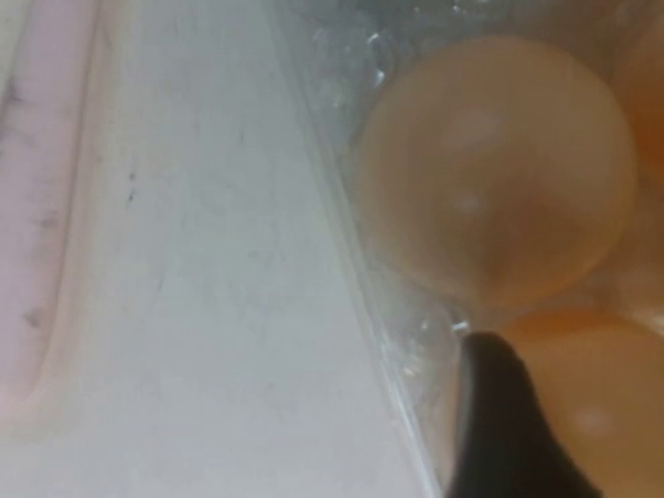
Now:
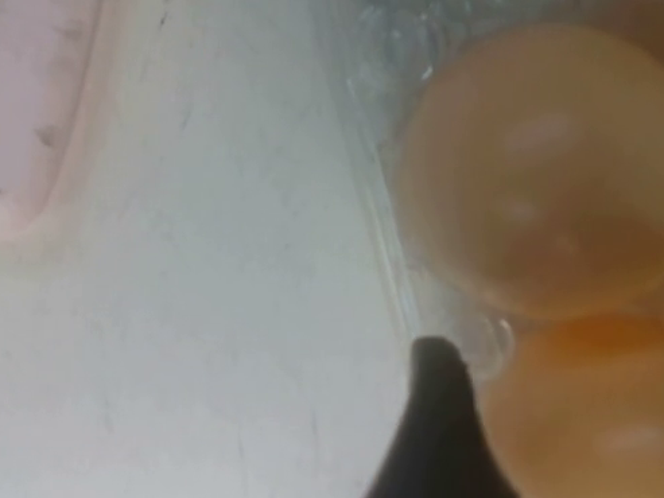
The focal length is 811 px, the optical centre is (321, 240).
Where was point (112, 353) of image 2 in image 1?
out of view
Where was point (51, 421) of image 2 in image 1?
out of view
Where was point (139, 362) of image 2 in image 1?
out of view
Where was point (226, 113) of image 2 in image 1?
[197, 272]
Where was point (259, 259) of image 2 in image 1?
[242, 402]
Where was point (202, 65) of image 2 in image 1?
[170, 231]
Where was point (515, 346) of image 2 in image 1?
hidden
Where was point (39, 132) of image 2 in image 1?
[26, 316]
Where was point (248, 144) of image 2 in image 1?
[220, 297]
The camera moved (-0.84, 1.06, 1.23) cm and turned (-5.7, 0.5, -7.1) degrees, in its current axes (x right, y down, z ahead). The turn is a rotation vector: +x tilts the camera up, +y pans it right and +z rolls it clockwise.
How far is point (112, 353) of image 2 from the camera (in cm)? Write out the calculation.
Match in image 1: out of view, so can't triangulate
Depth: about 15.5 cm
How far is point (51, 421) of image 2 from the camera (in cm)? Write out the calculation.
Match in image 1: out of view, so can't triangulate
Depth: about 15.5 cm
